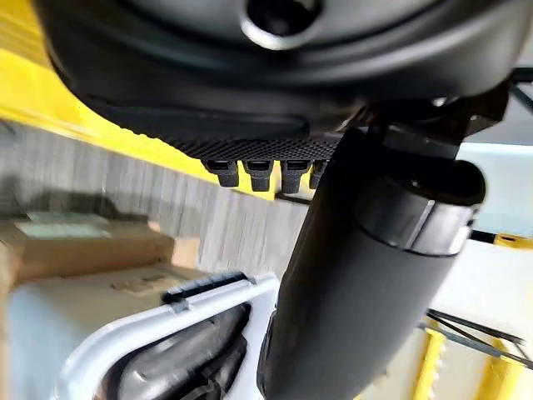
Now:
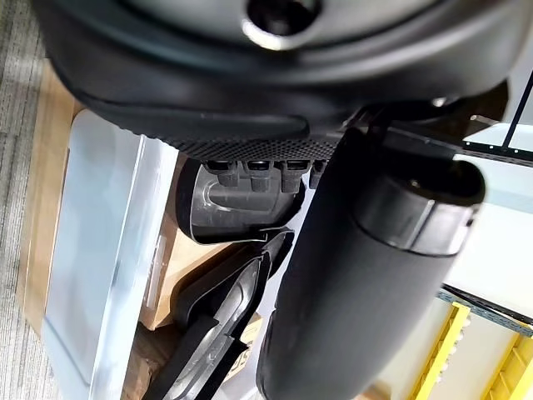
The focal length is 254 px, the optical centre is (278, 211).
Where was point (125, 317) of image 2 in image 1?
out of view
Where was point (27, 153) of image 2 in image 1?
out of view
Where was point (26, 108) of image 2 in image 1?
out of view
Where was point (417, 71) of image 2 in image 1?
on the gripper
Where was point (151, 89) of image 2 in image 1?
on the gripper
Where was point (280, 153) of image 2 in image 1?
on the gripper
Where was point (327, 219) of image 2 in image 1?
on the gripper
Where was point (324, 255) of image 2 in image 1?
on the gripper
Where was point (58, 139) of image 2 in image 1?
out of view
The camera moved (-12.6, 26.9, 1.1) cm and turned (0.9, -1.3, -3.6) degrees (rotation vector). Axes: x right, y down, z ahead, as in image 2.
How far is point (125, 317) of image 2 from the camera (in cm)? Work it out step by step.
Match in image 1: out of view, so can't triangulate
Depth by eye ≈ 28.9 cm
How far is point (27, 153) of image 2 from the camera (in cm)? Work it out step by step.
Match in image 1: out of view, so can't triangulate
Depth by eye ≈ 48.7 cm
